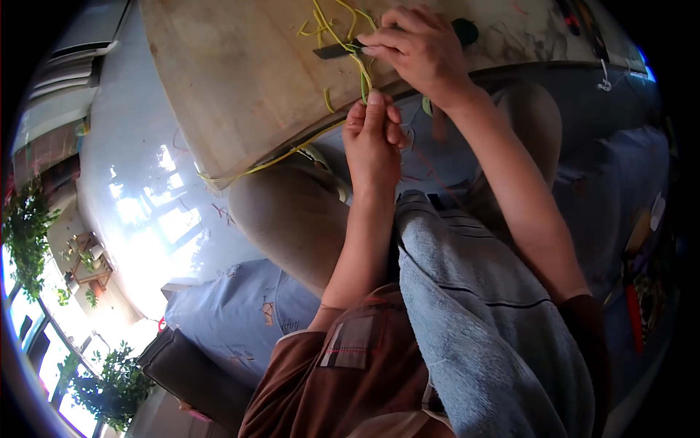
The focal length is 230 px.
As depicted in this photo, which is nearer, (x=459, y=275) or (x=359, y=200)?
(x=459, y=275)

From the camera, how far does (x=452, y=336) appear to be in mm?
139

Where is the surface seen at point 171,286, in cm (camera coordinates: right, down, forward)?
(-118.4, 37.6, 116.0)

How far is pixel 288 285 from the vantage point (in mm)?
541

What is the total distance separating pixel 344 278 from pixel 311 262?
52 millimetres

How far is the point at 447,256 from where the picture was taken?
0.681ft

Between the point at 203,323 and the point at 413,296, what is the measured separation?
738 mm

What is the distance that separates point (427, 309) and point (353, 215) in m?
0.141

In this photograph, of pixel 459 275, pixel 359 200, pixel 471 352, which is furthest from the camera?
pixel 359 200

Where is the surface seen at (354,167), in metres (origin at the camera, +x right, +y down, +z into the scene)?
(0.010, -0.070, 0.240)

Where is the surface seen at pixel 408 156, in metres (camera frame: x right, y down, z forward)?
(0.213, -0.249, 0.702)

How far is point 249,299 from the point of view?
0.582 m

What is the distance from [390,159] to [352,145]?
0.145 feet

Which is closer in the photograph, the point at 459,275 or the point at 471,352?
the point at 471,352

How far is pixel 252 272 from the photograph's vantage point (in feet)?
2.290

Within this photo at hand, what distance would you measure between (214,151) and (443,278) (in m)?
0.331

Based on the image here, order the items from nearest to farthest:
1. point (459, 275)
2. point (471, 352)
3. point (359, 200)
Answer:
point (471, 352), point (459, 275), point (359, 200)

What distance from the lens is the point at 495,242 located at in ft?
0.781

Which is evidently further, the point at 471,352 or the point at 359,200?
the point at 359,200

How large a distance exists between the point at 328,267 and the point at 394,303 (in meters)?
0.133

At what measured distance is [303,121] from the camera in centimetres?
24.5

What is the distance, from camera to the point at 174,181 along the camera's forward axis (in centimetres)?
220.9

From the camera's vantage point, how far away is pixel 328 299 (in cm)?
32.8
